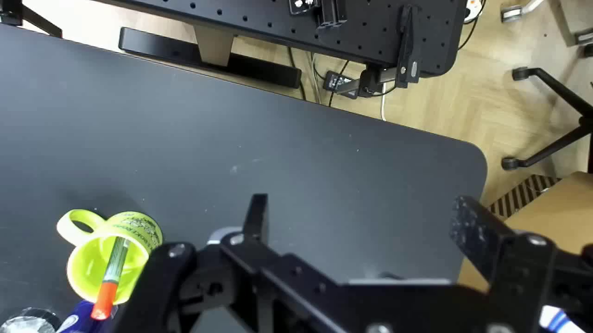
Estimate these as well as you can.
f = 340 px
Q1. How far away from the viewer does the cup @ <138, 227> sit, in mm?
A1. 423mm

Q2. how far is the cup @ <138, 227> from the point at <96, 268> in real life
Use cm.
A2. 7.2cm

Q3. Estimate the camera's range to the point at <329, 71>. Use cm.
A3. 125.3cm

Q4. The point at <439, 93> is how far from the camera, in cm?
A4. 139.7cm

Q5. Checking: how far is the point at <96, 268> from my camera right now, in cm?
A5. 42.0cm

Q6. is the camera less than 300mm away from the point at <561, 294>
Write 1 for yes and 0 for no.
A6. 1

